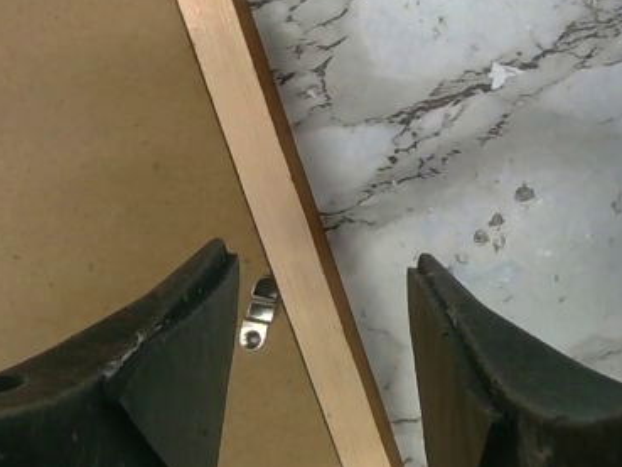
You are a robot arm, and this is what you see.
estimated depth of the spot at (546, 12): 18 cm
the spot at (381, 300) → the spot at (546, 12) length: 10 cm
depth of the spot at (295, 172): 20 cm
the spot at (230, 268) range from camera: 14 cm
camera depth of the spot at (193, 213): 21 cm
Distance (the spot at (193, 213), the spot at (295, 172)): 4 cm
